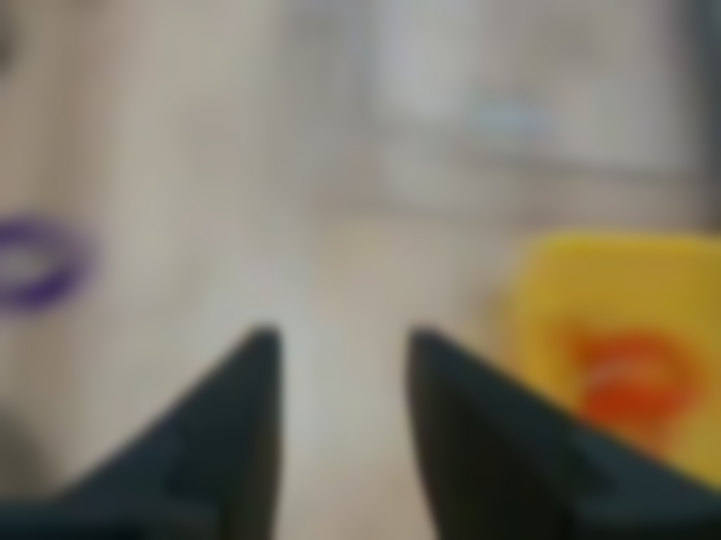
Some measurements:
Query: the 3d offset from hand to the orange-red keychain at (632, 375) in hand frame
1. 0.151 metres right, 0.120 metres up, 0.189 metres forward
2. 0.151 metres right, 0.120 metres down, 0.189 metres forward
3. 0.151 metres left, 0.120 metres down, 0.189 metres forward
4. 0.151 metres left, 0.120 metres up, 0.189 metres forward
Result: 2
